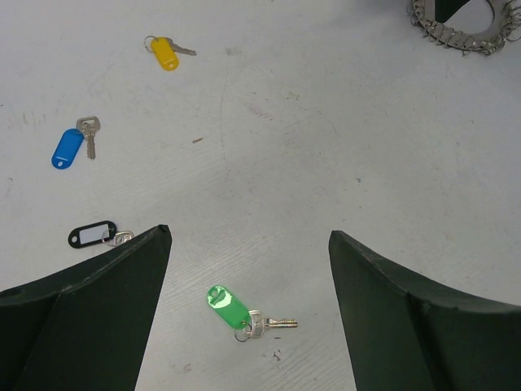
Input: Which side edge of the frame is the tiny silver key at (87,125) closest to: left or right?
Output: Left.
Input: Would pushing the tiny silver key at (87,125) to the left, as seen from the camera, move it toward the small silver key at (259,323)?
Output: No.
